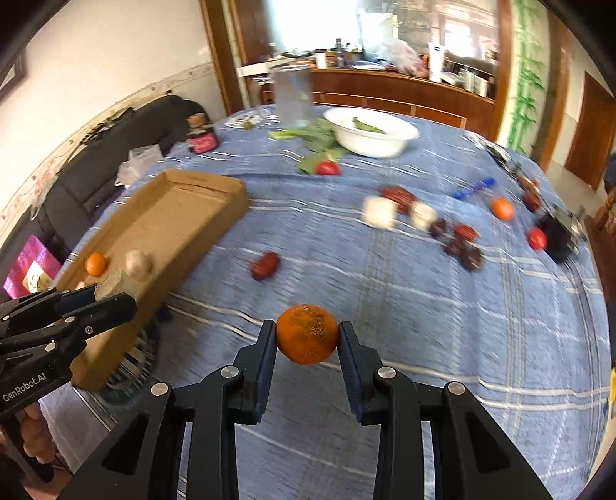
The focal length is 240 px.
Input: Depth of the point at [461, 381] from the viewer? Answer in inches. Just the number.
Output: 5.5
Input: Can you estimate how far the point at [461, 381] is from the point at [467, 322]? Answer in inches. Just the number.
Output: 2.2
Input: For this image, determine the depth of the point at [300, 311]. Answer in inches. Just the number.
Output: 4.4
